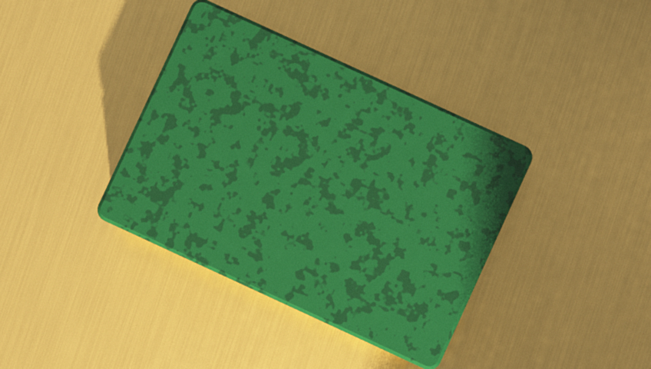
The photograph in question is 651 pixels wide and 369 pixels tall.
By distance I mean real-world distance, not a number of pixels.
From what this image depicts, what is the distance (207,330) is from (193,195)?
4.9 cm

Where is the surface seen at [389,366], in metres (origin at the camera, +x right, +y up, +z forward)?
(0.019, -0.053, 0.396)

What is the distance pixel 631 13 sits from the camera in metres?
0.400

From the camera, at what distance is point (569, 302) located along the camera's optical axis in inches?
15.60

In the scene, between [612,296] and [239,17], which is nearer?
[239,17]

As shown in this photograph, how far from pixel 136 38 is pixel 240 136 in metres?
0.054

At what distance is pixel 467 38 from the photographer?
0.400 m

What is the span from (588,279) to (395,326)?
2.60 inches

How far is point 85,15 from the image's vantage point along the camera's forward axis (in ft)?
1.313

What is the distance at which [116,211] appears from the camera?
0.368 m

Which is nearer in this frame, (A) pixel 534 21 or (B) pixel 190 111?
(B) pixel 190 111

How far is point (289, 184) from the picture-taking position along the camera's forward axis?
0.368 metres

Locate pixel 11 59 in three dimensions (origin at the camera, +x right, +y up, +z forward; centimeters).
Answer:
(-9.3, 3.7, 40.0)

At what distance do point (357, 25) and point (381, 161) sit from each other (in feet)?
0.170

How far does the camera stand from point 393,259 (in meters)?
0.367

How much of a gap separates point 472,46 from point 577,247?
6.6cm

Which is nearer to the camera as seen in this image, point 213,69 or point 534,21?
point 213,69

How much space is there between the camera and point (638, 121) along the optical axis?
39.9 centimetres

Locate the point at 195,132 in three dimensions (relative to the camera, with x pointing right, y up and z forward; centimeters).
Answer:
(-3.5, 1.4, 36.9)

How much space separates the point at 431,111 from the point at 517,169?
2.8cm

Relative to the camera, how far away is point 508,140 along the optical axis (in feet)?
1.211
